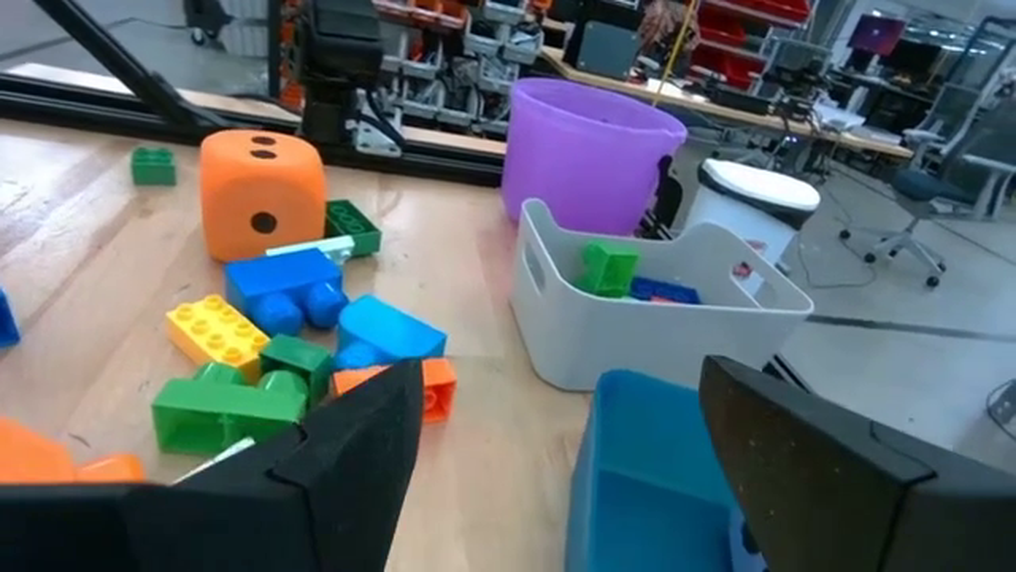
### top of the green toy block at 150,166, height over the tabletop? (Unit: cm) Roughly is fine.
2 centimetres

